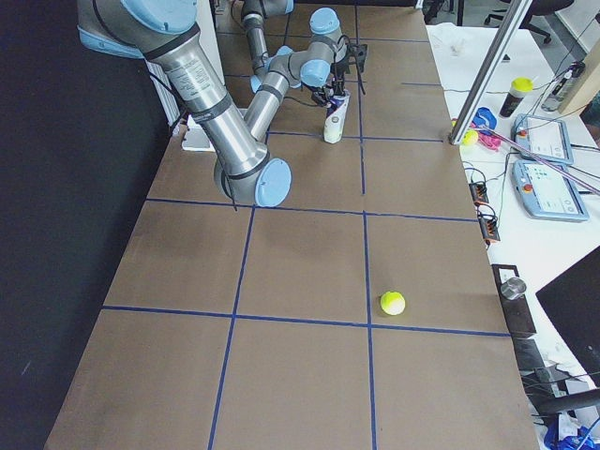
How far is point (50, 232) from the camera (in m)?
0.91
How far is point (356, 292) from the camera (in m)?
1.07
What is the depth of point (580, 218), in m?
1.33
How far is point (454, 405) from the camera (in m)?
0.89
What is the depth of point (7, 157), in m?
0.74
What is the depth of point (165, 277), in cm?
109.2
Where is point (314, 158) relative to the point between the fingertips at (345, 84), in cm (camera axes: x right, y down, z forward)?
-10.4, 23.6, 15.9
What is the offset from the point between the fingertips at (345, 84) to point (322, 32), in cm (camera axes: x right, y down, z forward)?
-10.0, -2.6, -29.8
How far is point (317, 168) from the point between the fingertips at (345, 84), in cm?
32.1
